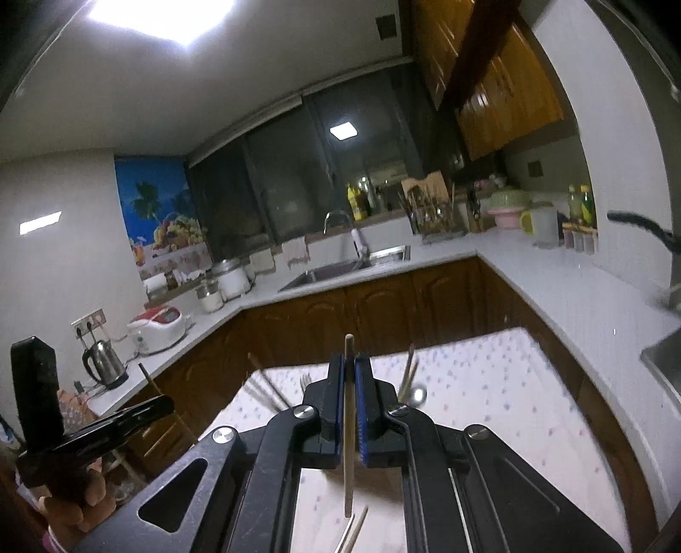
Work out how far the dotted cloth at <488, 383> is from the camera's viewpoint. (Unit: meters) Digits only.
0.42
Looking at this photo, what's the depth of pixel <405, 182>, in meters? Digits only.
1.53
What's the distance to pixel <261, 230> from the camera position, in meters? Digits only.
2.16
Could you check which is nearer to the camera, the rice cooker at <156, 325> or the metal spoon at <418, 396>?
metal spoon
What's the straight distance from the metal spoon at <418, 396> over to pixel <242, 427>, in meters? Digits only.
0.39
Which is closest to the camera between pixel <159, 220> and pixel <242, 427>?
pixel <242, 427>
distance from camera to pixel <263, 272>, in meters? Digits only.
2.07
